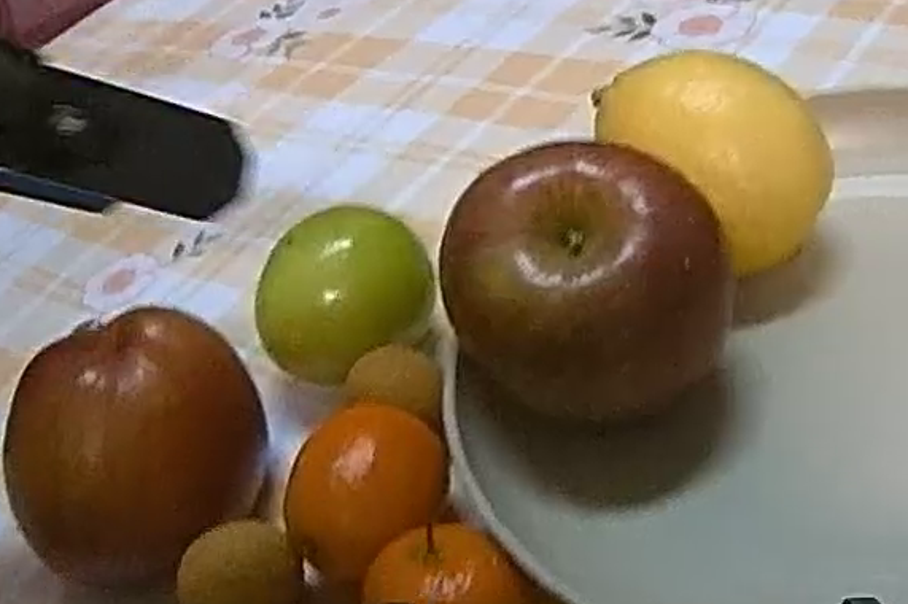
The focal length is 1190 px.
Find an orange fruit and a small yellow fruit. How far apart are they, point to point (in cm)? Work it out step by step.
Orange fruit: pixel (368, 480), depth ~ 24.6 cm
Small yellow fruit: pixel (722, 121), depth ~ 28.2 cm
Gap across the image ~ 11.3 cm
Depth gap = 28.2 - 24.6 = 3.6 cm
Straight-line distance = sqrt(gap across the image**2 + depth gap**2) = sqrt(11.3**2 + 3.6**2) = 11.9 cm
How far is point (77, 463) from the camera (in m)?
0.243
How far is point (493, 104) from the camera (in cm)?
41.7
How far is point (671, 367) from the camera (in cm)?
25.0
